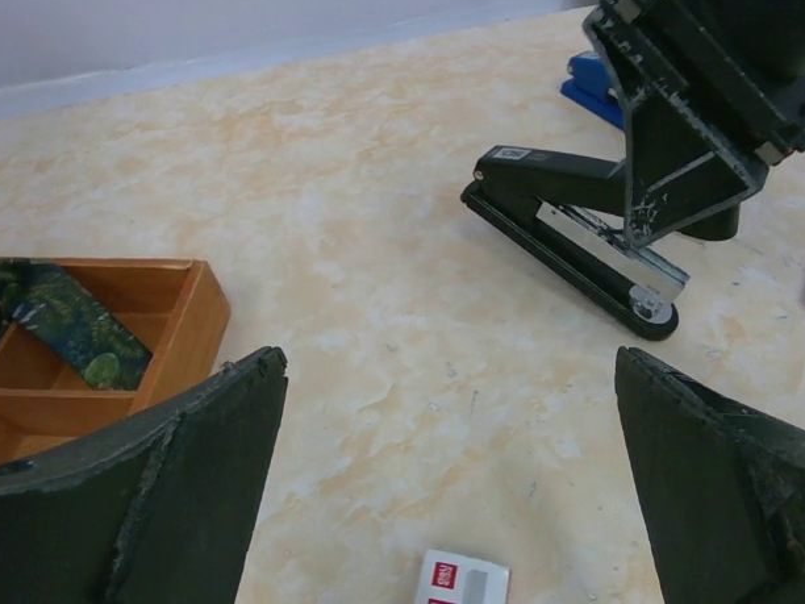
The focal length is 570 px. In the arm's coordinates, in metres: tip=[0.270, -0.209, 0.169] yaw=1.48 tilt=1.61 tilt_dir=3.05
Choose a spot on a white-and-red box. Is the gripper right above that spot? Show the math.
White-and-red box: pixel (461, 578)
Going straight down, the gripper lands at: (452, 547)
Offset right in the picture ≈ 0.003 m
Offset up in the picture ≈ -0.013 m
Picture right, in the arm's axes = (cos(yaw), sin(yaw)) = (cos(1.48), sin(1.48)) = (0.091, 0.996)
Picture up, in the arm's axes = (-sin(yaw), cos(yaw)) = (-0.996, 0.091)
Move = offset right × picture right + offset up × picture up = 0.003 × (0.091, 0.996) + (-0.013) × (-0.996, 0.091) = (0.013, 0.002) m
Target = tip + move = (0.270, -0.209) + (0.013, 0.002) = (0.283, -0.207) m
Length of the move = √(0.013² + 0.002²) = 0.013 m
Lined up (within 0.02 m)? 0.013 < 0.02, so yes
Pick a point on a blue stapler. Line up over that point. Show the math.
Blue stapler: pixel (588, 87)
Going straight down, the gripper lands at: (452, 547)
Offset right in the picture ≈ 0.122 m
Offset up in the picture ≈ 0.380 m
Picture right, in the arm's axes = (cos(yaw), sin(yaw)) = (cos(1.48), sin(1.48)) = (0.091, 0.996)
Picture up, in the arm's axes = (-sin(yaw), cos(yaw)) = (-0.996, 0.091)
Move = offset right × picture right + offset up × picture up = 0.122 × (0.091, 0.996) + 0.380 × (-0.996, 0.091) = (-0.367, 0.156) m
Target = tip + move = (0.270, -0.209) + (-0.367, 0.156) = (-0.097, -0.053) m
Length of the move = √((-0.367)² + 0.156²) = 0.399 m
Lined up already (within 0.02 m)? 0.399 ≥ 0.02, so no
